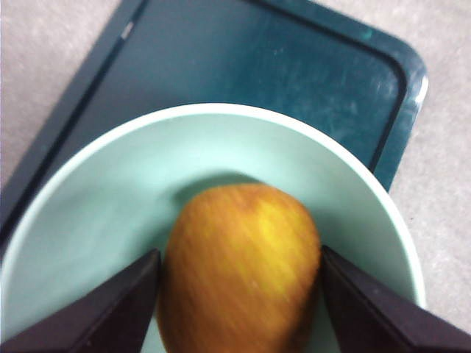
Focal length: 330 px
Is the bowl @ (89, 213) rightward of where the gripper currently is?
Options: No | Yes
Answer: No
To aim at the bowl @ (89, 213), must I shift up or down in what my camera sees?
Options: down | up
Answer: up
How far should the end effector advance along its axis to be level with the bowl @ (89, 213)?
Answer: 0.2 inches
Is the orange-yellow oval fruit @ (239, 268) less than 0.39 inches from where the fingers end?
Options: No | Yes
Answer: No
